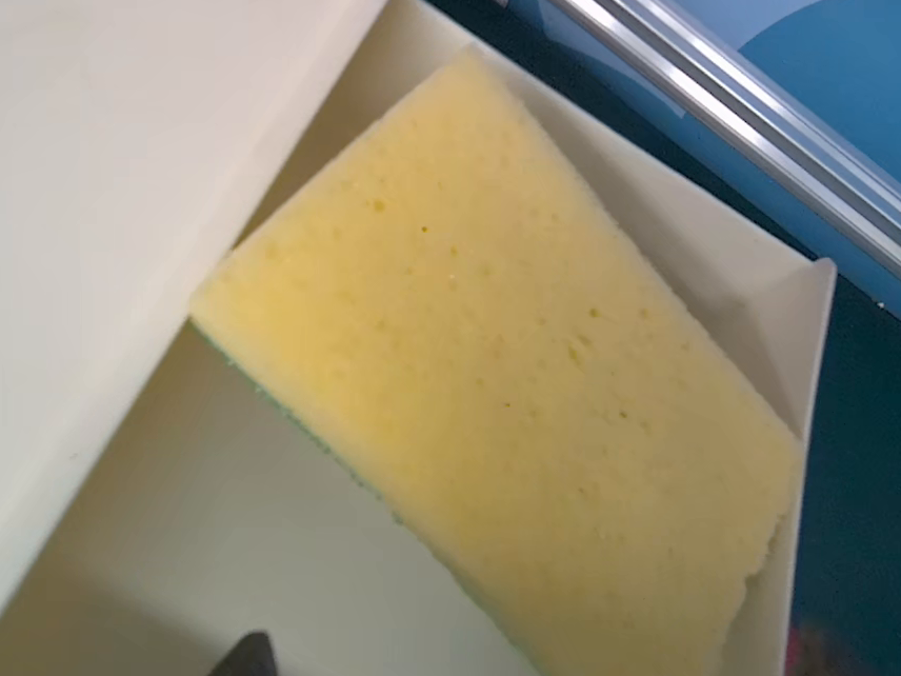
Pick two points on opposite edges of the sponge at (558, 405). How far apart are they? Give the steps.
Actual span ≈ 7.8 cm
Endpoints: (422, 539), (672, 294)
Span in pixels = √((672 - 422)² + (539 - 294)²) = 350 px
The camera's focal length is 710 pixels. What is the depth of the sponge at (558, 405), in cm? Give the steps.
Distance = focal length × actual span / span in pixels = 710 × 7.8 / 350 = 15.8 cm
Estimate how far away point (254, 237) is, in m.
0.14
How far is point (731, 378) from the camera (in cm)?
17.2
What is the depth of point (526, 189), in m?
0.16
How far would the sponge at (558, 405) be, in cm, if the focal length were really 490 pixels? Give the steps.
Distance = focal length × actual span / span in pixels = 490 × 7.8 / 350 = 10.9 cm
